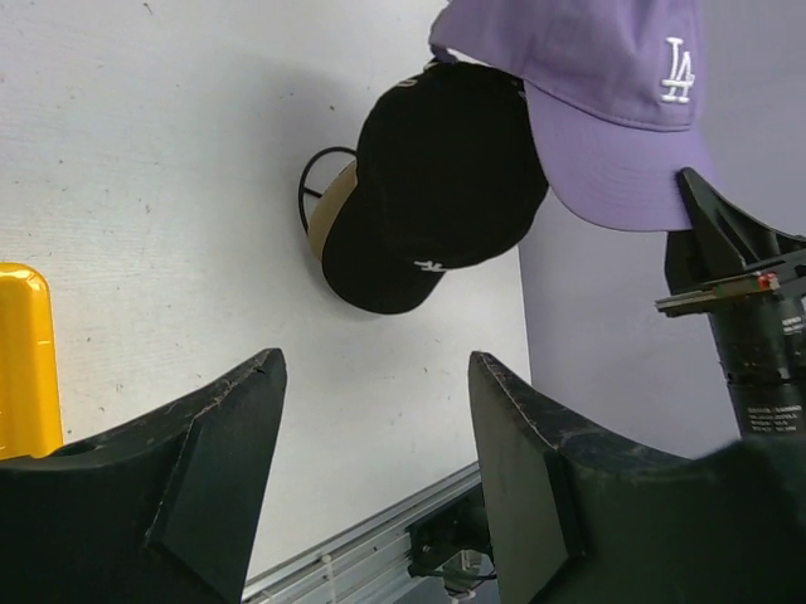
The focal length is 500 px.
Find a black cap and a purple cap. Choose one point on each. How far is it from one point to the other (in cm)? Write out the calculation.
Black cap: at (443, 188), depth ≈ 40.2 cm
Purple cap: at (611, 69), depth ≈ 31.8 cm
Difference across the image ≈ 11.6 cm
Depth difference = 40.2 − 31.8 = 8.4 cm
Straight-line distance = √(difference across the image² + depth difference²) = √(11.6² + 8.4²) = 14.3 cm
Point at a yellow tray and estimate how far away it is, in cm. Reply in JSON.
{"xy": [29, 384], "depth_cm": 31.3}
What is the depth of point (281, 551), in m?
0.493
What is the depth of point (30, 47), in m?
0.367
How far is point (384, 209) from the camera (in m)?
0.426
